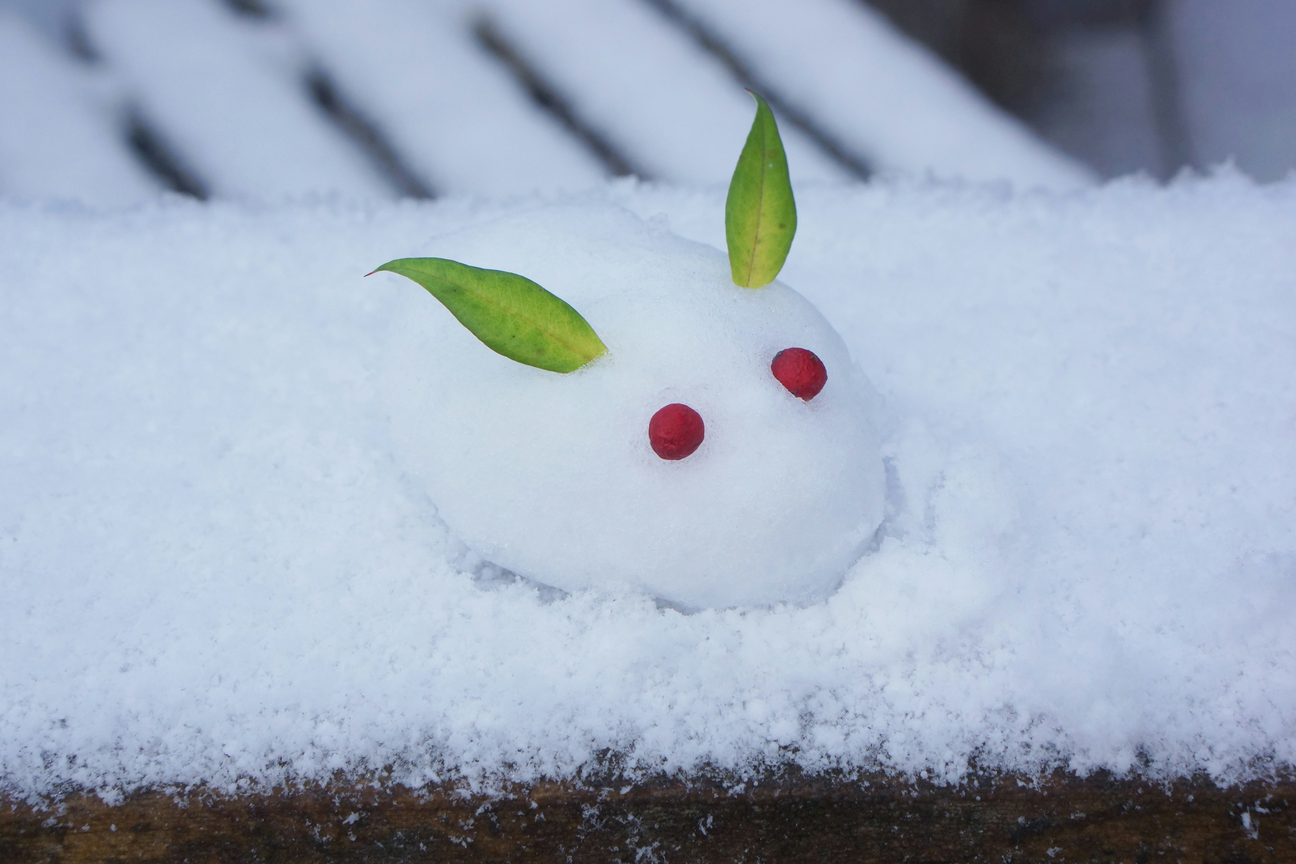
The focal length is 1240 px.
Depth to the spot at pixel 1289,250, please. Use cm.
I'd estimate 29.0 centimetres.

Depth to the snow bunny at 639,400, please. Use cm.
I'd estimate 20.9 centimetres.

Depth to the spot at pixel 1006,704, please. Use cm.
I'd estimate 21.9 centimetres.

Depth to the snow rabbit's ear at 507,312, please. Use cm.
I'd estimate 20.3 centimetres.

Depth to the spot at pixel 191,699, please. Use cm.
I'd estimate 21.7 centimetres.

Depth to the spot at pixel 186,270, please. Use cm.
I'd estimate 28.6 centimetres.

